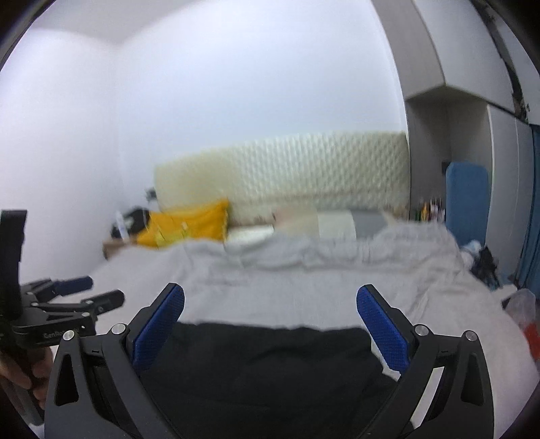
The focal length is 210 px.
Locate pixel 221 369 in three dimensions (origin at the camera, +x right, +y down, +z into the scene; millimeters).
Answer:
(-65, 199, 229)

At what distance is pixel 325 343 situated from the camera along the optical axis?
288 mm

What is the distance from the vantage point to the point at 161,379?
0.686 feet

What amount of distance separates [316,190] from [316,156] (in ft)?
0.667

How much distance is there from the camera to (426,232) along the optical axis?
2.374 feet

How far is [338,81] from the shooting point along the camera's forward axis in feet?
3.382

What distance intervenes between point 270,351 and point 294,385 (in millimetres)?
68

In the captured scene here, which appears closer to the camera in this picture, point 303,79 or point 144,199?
point 303,79

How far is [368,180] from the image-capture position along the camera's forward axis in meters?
1.104

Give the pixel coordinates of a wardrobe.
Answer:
(473,152)

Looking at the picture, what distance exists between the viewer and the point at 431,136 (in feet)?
3.094

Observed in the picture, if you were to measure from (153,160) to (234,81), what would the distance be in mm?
871

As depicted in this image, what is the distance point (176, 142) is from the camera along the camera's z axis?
1.339 m

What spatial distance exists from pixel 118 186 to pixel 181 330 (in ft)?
5.665

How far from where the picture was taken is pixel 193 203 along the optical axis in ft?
4.434

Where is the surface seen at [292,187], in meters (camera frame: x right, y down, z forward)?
(0.144, -0.220, 1.216)

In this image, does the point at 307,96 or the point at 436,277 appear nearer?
the point at 436,277

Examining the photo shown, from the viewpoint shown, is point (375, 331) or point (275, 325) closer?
point (375, 331)
